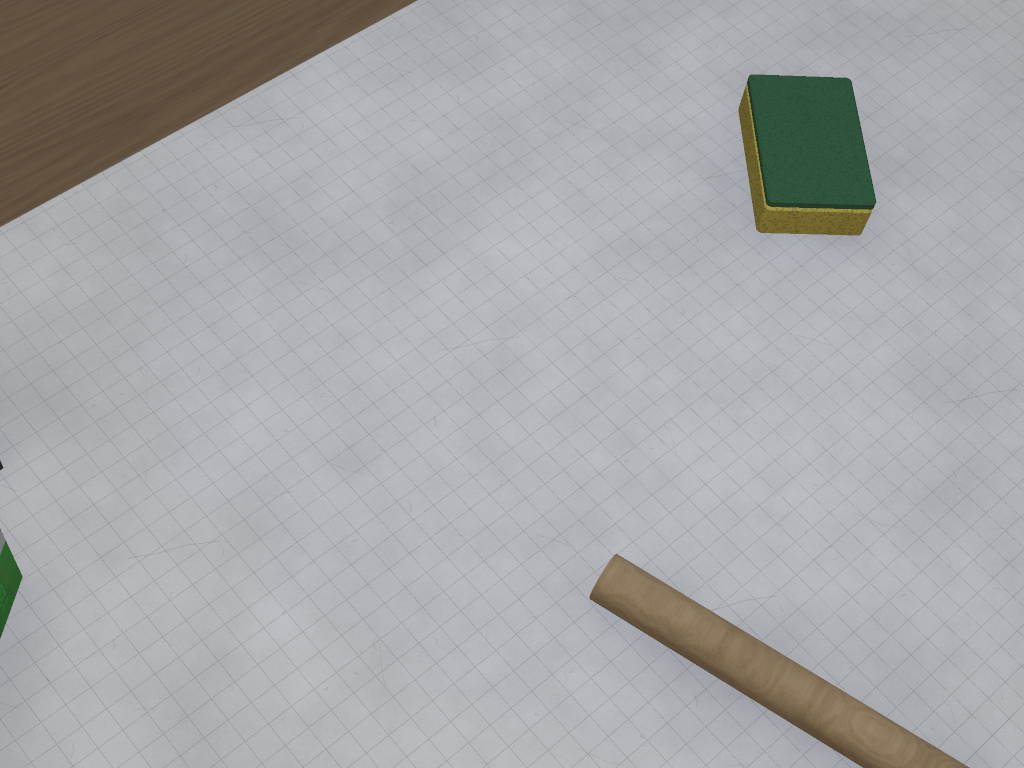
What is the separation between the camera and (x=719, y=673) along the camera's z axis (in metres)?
0.681

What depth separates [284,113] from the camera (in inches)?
33.56

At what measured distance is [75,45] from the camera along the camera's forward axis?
71.27 inches

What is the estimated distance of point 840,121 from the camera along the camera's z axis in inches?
33.30

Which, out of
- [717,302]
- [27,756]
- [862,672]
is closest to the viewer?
[27,756]

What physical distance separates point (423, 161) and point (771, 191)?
7.72 inches

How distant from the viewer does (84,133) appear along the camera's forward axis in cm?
174.0

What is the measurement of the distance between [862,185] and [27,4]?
134.0cm

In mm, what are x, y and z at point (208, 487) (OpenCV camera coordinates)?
(-148, 51, 724)

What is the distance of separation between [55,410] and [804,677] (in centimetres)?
38.5

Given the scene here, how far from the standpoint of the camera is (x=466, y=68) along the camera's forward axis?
883mm

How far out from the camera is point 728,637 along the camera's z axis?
67.9 cm

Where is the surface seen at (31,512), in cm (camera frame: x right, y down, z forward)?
(-23.0, 6.1, 70.8)

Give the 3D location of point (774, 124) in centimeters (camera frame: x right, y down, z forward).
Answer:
(14.9, -14.7, 84.0)

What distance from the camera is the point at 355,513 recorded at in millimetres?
723

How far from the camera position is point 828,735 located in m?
0.666

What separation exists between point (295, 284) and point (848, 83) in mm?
342

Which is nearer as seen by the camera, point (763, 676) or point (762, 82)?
point (763, 676)

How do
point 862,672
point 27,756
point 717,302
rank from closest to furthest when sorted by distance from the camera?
point 27,756, point 862,672, point 717,302

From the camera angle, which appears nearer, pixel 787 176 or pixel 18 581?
pixel 18 581

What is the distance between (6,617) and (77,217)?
0.233 meters

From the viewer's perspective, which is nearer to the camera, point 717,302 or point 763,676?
point 763,676

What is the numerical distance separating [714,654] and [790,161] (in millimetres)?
296
